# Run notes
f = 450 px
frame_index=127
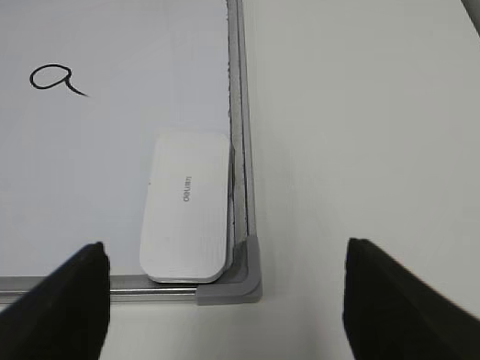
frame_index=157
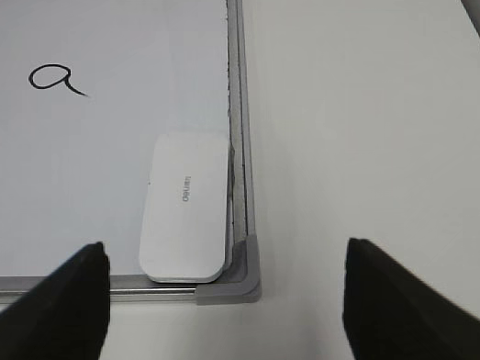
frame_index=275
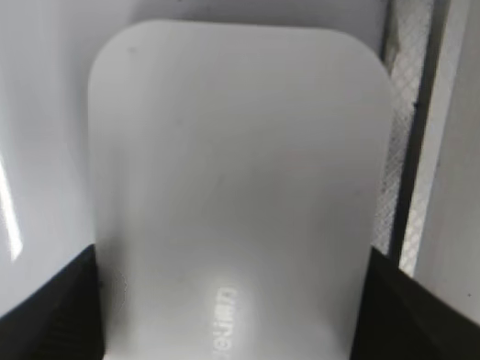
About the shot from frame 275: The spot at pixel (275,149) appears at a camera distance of 4 inches.
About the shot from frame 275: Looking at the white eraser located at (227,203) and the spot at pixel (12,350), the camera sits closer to the spot at pixel (12,350).
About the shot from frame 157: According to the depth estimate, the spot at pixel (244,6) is 21 inches from the camera.
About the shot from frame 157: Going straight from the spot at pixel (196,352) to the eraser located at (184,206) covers 4 inches.
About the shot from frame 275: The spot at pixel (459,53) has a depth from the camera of 5 inches.
